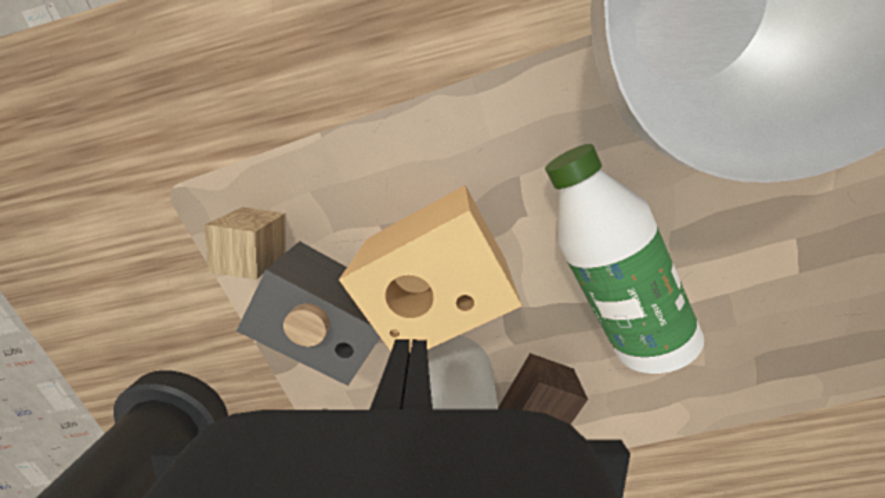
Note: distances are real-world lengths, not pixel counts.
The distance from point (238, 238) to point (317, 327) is 7.4 cm.
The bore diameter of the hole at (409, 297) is 2.8 cm.
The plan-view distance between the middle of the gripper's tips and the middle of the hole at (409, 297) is 0.6 cm.
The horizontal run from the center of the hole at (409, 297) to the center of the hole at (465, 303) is 3.2 cm.
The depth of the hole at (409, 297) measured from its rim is 3.2 cm.
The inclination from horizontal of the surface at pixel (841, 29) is 51 deg.
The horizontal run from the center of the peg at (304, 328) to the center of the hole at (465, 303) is 10.2 cm.
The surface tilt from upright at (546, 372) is 0 deg.
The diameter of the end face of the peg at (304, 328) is 2.6 cm.
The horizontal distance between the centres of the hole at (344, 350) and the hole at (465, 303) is 9.1 cm.
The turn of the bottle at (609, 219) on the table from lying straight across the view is 59 deg.
